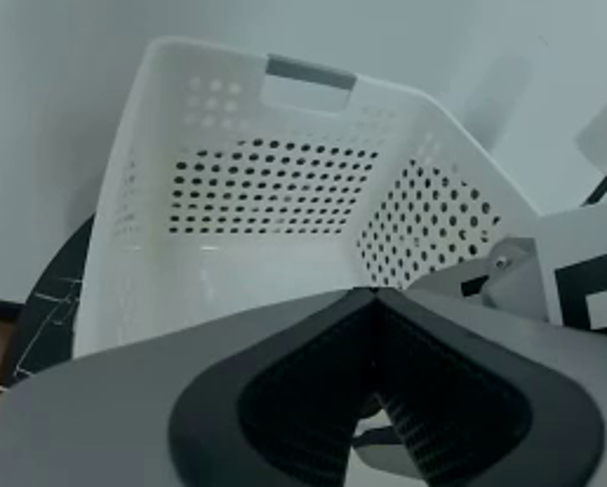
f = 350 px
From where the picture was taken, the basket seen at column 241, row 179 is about 33cm away.
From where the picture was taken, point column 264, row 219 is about 38cm away.
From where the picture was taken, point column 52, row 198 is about 59cm away.
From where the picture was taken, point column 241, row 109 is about 28cm away.
